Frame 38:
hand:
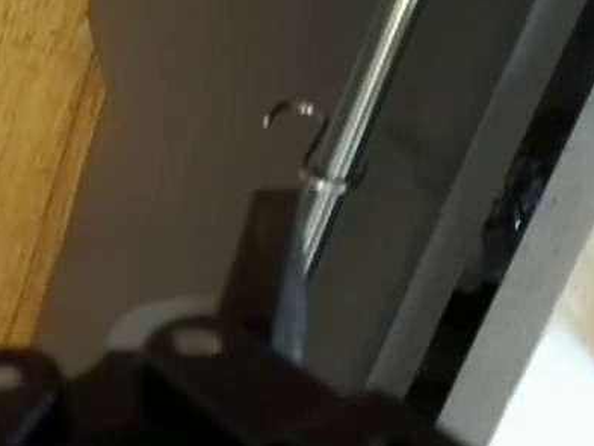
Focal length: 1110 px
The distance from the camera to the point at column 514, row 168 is 409 millimetres.
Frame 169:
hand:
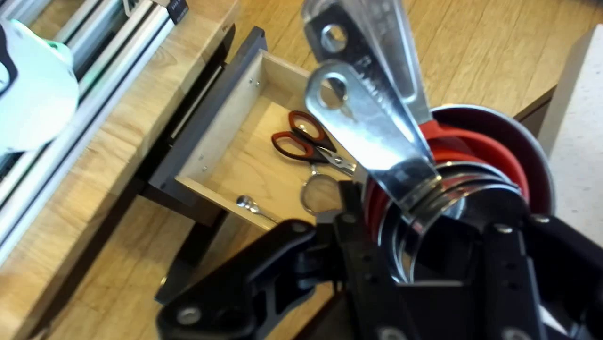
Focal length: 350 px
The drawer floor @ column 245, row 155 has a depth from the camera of 648 millimetres.
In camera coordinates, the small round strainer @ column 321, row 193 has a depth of 621 millimetres.
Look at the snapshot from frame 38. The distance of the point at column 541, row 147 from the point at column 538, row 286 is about 52 millimetres.
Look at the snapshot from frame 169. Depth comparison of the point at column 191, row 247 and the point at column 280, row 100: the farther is the point at column 191, row 247.
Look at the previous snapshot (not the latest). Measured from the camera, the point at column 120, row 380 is 118 millimetres away.
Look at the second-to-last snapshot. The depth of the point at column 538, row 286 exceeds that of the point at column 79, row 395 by 282 millimetres.
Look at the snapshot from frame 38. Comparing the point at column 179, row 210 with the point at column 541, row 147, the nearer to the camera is the point at column 541, row 147.
